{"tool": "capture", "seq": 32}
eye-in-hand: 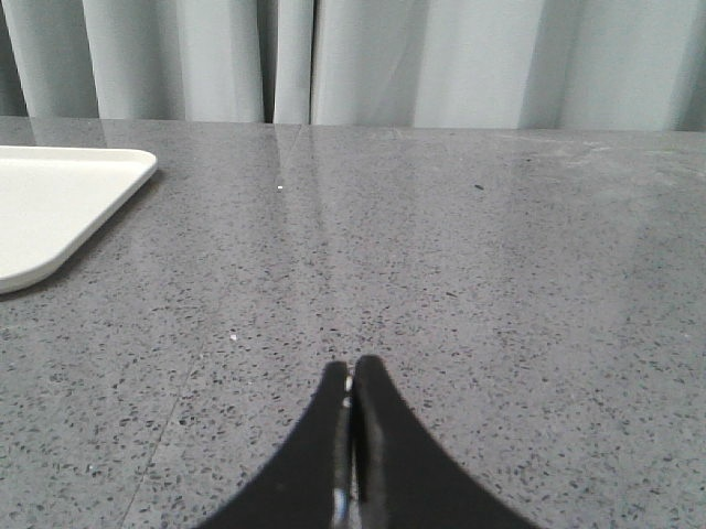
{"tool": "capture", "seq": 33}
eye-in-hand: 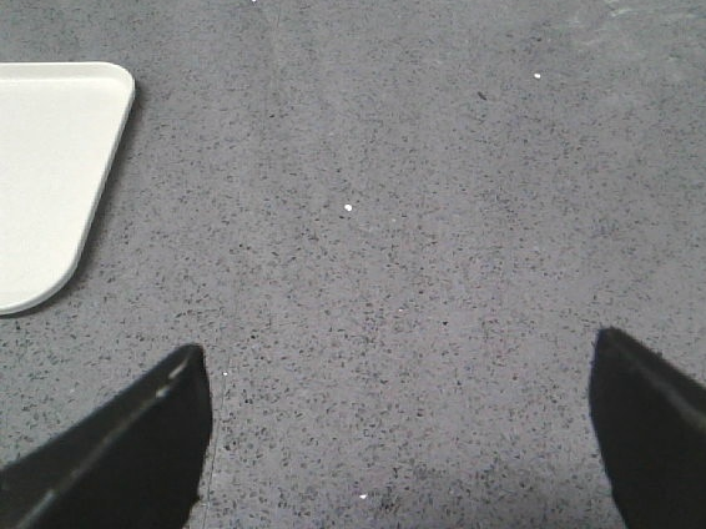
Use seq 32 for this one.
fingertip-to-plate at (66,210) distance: 13.2 in
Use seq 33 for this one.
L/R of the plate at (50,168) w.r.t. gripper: Left
